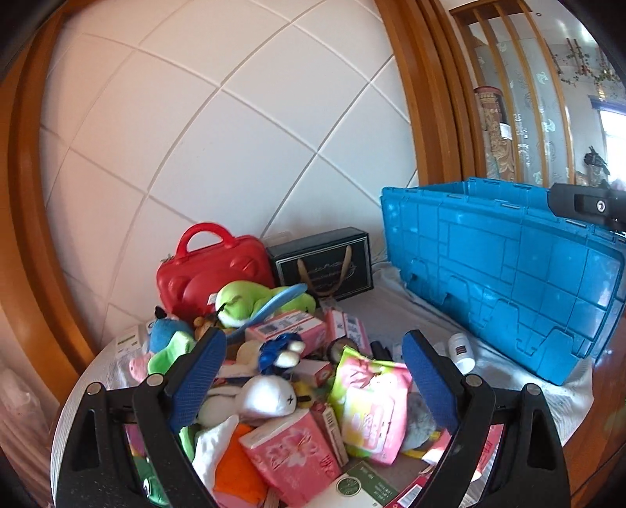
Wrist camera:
The spot at pixel (234,325) has a depth from the camera of 0.435 meters.
The spot at pixel (311,230) has a depth from the camera of 0.860 meters.
The spot at pixel (195,131) has a depth from the camera of 0.611 meters.
The spot at pixel (475,313) has a depth from the camera of 0.365 meters.
The spot at pixel (445,348) has a depth from the camera of 0.411 meters.
The spot at pixel (111,200) has a depth from the camera of 0.559 meters.
The direct distance between the spot at pixel (475,313) and the spot at pixel (111,200) works out to 1.022 meters.
